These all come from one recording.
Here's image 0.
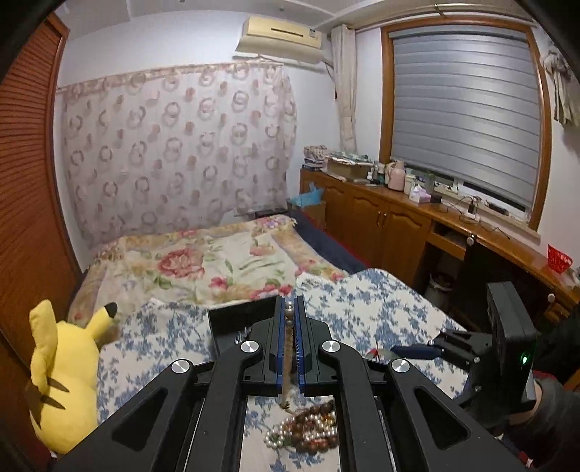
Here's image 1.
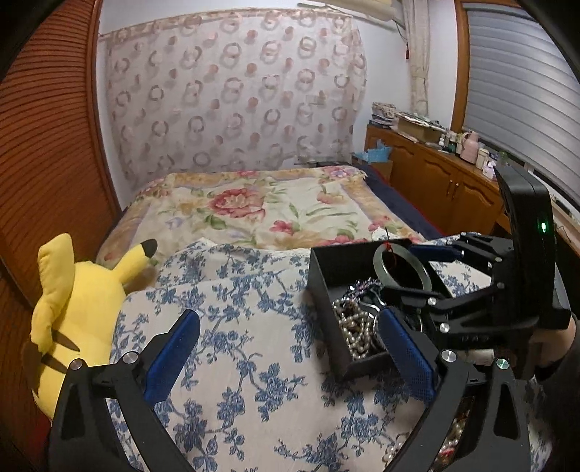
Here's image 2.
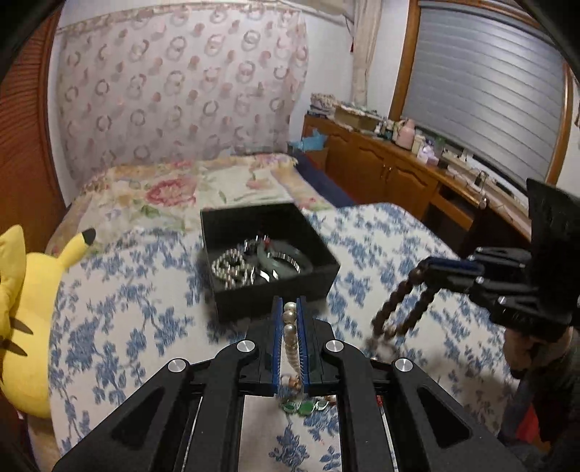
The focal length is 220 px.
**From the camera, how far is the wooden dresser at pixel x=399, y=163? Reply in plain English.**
About 4.3 feet.

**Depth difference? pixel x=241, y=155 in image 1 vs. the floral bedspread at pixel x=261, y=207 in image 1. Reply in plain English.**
Looks like 2.8 feet.

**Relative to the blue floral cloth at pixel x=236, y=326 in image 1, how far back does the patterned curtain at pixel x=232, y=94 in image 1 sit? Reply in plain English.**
The gap is 4.1 feet.

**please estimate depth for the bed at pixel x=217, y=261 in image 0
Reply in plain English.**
Maybe 3.6 feet.

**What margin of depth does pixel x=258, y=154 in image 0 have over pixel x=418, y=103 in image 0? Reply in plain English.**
That's about 2.1 feet.

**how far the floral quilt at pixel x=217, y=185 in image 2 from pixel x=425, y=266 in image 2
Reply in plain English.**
approx 3.4 feet

